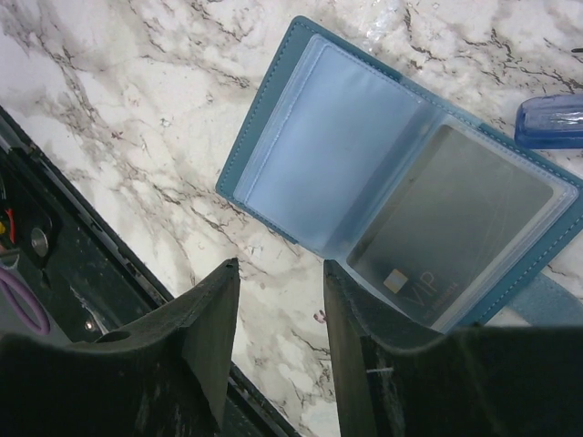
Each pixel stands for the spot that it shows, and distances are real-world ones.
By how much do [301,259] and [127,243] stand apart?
6.65 inches

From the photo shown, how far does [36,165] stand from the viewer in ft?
1.162

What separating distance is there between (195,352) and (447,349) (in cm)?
6.5

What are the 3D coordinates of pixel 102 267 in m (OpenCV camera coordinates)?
(-0.178, 0.043, 0.329)

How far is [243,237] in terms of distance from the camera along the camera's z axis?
0.239 metres

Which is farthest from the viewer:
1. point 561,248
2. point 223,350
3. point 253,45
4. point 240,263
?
point 240,263

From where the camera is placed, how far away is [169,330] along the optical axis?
7.8 centimetres

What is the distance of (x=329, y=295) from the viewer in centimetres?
12.3

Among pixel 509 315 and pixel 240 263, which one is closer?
pixel 509 315

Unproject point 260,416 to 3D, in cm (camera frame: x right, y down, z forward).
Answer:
(-2.5, 14.7, 26.6)

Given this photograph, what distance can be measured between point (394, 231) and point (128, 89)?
0.737 ft

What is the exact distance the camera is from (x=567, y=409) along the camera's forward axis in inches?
1.14

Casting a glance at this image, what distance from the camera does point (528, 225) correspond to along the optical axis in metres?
0.150

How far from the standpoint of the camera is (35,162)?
355 mm

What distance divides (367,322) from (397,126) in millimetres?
111

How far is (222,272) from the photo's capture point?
127 mm

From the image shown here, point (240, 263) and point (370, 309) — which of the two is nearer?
point (370, 309)
